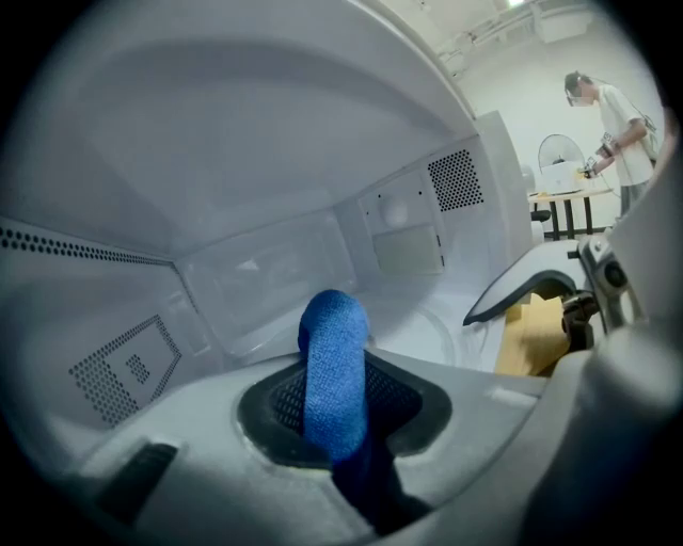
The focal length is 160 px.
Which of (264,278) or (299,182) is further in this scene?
(264,278)

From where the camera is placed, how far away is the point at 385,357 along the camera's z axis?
85 mm

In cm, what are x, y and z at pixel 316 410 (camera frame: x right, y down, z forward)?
(-1.1, 6.5, 6.0)

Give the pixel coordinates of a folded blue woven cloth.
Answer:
(335, 367)

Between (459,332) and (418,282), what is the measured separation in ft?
0.329

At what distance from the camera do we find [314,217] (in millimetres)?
294

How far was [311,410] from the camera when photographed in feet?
0.198

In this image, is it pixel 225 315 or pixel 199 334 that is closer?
pixel 199 334

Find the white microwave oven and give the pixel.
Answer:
(319, 140)

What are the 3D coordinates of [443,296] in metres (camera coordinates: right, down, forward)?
(0.134, 0.036, 0.189)

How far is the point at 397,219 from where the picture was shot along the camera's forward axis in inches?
8.33

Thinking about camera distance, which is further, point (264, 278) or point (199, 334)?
point (264, 278)

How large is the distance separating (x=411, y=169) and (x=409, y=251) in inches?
4.26

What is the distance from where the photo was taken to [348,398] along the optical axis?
2.42 inches

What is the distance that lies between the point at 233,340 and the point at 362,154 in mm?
316

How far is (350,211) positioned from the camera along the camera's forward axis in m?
0.278

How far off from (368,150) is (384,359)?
7.24 inches

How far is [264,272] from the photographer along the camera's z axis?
0.839ft

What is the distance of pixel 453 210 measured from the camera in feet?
0.494
